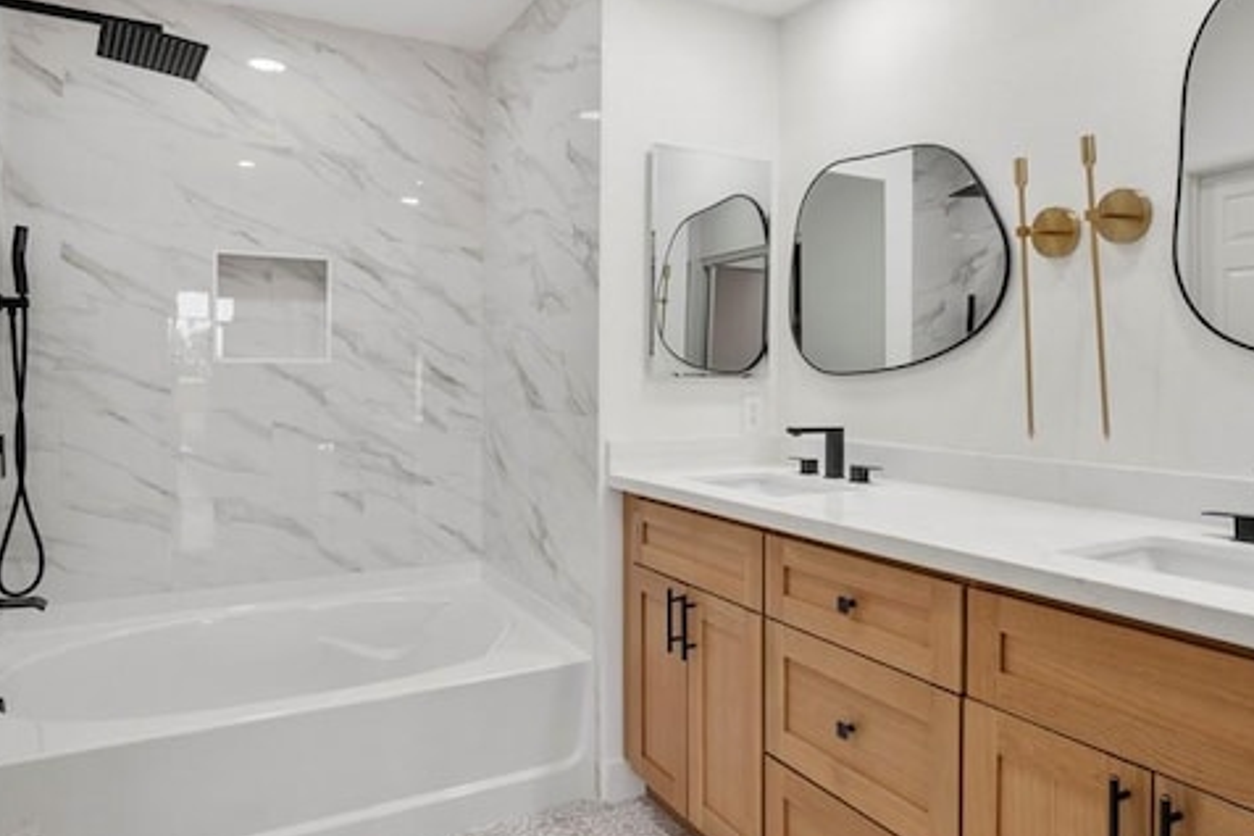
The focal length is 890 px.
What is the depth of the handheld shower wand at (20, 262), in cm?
264.6
